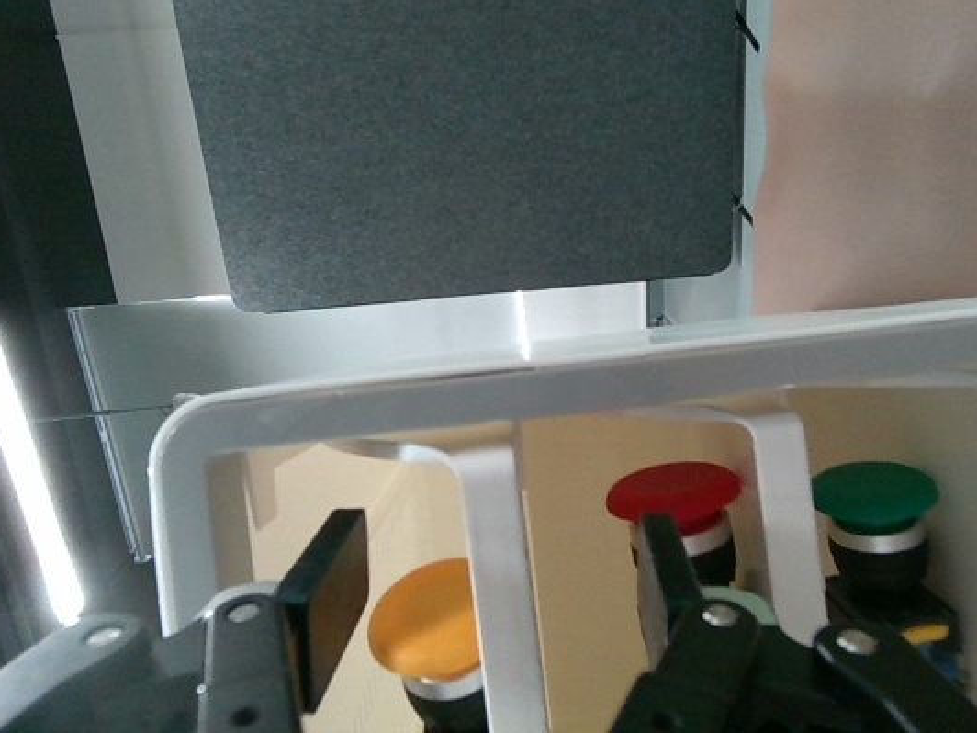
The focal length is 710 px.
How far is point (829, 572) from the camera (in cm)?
23.8
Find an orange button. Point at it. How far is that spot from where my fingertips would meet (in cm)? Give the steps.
Where the fingertips would meet: pixel (499, 569), depth ≈ 16.4 cm
Orange button: pixel (421, 632), depth ≈ 17.0 cm
Forward = object depth - fingertip depth = 17.0 - 16.4 = 0.6 cm
Right of the fingertips ≈ -1.9 cm
Down from the fingertips ≈ 1.7 cm
Straight-line distance = √(forward² + right² + down²) = √(0.6² + (-1.9)² + 1.7²) = 2.6 cm
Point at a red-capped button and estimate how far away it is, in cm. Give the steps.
Pixel: (687, 489)
Edges: (620, 480), (723, 505)
Span in pixels = √((723 - 620)² + (505 - 480)²) = 106 px
Actual span ≈ 2.9 cm
Distance = focal length × actual span / span in pixels = 710 × 2.9 / 106 = 19.4 cm
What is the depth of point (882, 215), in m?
0.405
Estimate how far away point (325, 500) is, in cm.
19.6
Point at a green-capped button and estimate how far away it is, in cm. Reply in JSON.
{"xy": [871, 495], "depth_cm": 22.3}
